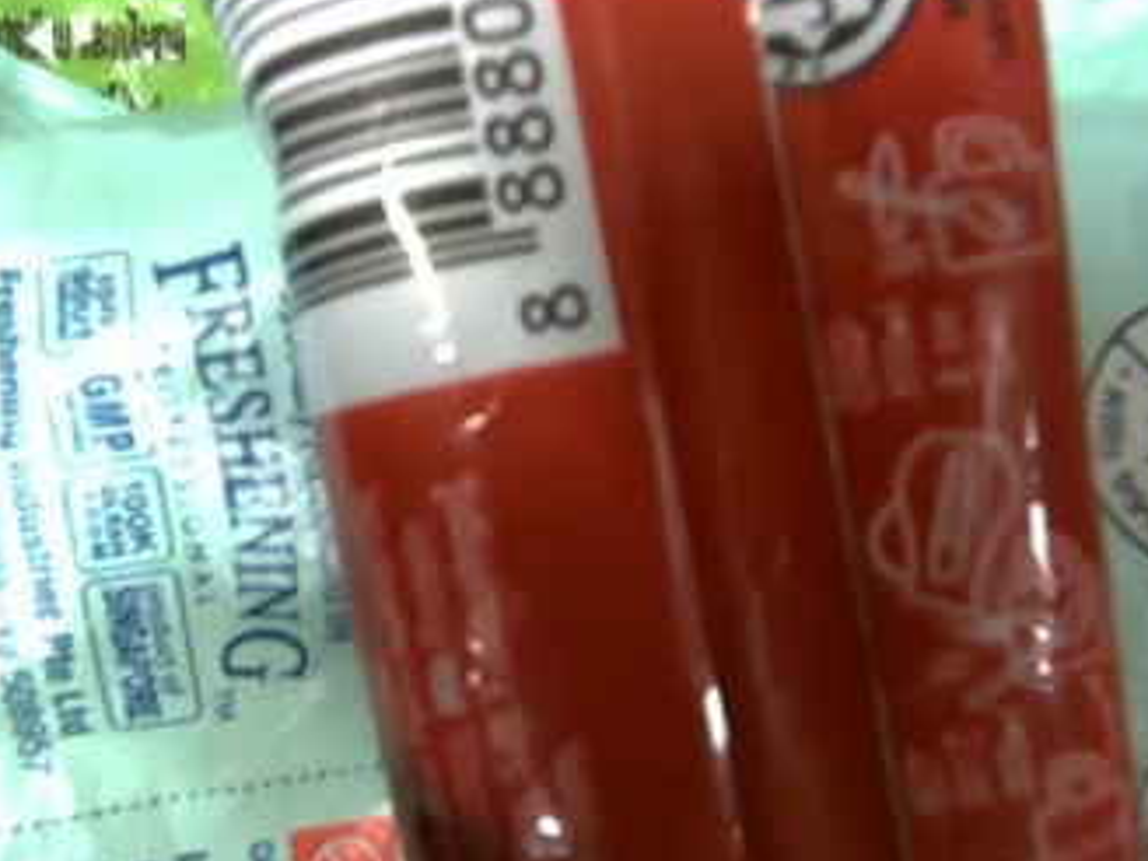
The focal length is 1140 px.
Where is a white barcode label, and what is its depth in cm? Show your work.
Location: (393, 36)
Edges: (278, 161), (576, 98)
Apparent size = sqrt((576 - 278)^2 + (161 - 98)^2) = 305 px
Actual size ≈ 1.5 cm
Depth = focal length * actual size / apparent size = 1140 * 1.5 / 305 = 5.6 cm
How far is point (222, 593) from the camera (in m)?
0.06
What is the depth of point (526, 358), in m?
0.05
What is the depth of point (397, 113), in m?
0.05
